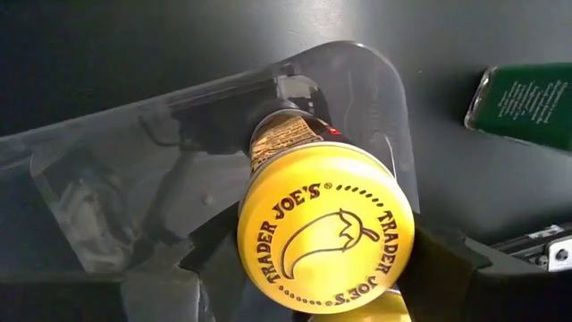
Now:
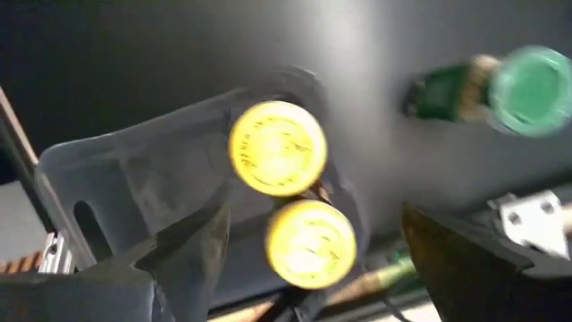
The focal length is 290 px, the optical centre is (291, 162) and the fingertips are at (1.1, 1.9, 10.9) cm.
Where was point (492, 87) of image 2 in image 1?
out of view
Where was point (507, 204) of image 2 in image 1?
[556, 239]
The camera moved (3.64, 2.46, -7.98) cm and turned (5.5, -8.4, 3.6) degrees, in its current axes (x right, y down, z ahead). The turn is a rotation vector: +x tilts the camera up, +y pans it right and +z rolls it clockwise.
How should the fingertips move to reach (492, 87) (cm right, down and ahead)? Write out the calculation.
In image 1: out of view, so can't triangulate
Depth by eye ≈ 15.7 cm
Right of the camera = (x − centre x) × depth / focal length = (492 − 291) × 15.7 / 290 = 10.9 cm
Down from the camera = (y − centre y) × depth / focal length = (87 − 162) × 15.7 / 290 = -4.1 cm
From the fingertips = (right, down, depth) − fingertips = (10.9, -4.1, 15.7) − (1.1, 1.9, 10.9) = (9.8, -6.0, 4.8) cm
If I closed now, would that point be between the fingertips? no
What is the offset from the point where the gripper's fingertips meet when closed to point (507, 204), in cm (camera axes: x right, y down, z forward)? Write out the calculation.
In image 1: (556, 239)
Lens distortion: small
Corrected for the turn = (556, 239) rotated by (-5.5, 8.4, -3.6) degrees = (664, 264)
Shift in x = 664 − 507 = 157 px
Pixels from centre = 664 − 291 = 373 px
Depth = (focal length × move right − pixels from centre × move ahead) / shift = (290 × 3.64 − 373 × (-7.98)) / 157 = (1055.6 − (-2976.54)) / 157 = 4032.14 / 157 = 25.7 cm
Right of the camera ≈ 19.3 cm
Down from the camera ≈ 3.8 cm
From the fingertips = (right, down, depth) − fingertips = (19.3, 3.8, 25.7) − (1.1, 1.9, 10.9) = (18.2, 1.9, 14.8) cm
If I closed now, would that point be between the fingertips? no
